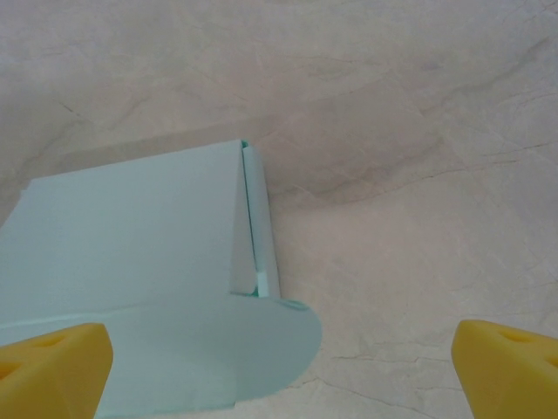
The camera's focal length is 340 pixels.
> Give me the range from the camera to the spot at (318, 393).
Around 21.0 cm.
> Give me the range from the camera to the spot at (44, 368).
Around 6.9 cm.
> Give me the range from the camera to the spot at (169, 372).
Around 11.7 cm.
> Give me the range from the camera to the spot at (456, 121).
Around 22.4 cm.
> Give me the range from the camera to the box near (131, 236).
Around 16.8 cm.
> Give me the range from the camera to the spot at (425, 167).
Around 22.3 cm.
